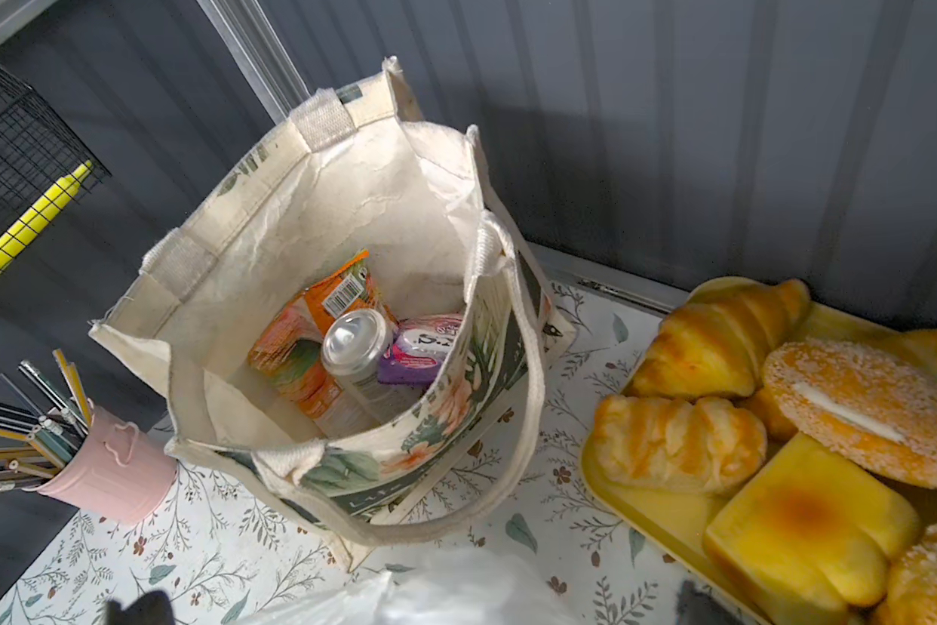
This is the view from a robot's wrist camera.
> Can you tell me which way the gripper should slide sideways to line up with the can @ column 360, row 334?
left
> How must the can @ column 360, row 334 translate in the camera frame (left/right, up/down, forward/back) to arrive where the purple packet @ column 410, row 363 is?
right 3.8 cm, down 1.9 cm, back 1.0 cm
